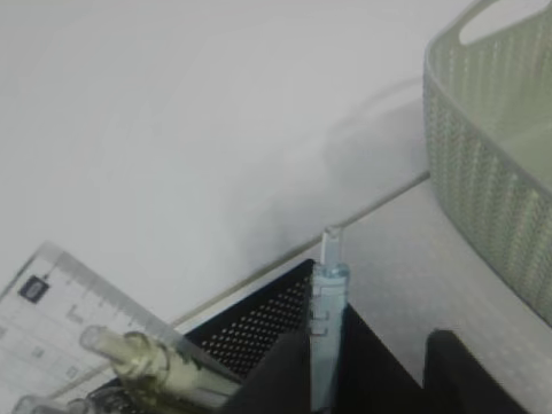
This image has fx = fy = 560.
shift to point the gripper at the ruler @ (53, 312) - Left: 6.8 centimeters, up: 1.1 centimeters.
forward TCP travel left to the ruler @ (53, 312) - 0.6 centimeters.
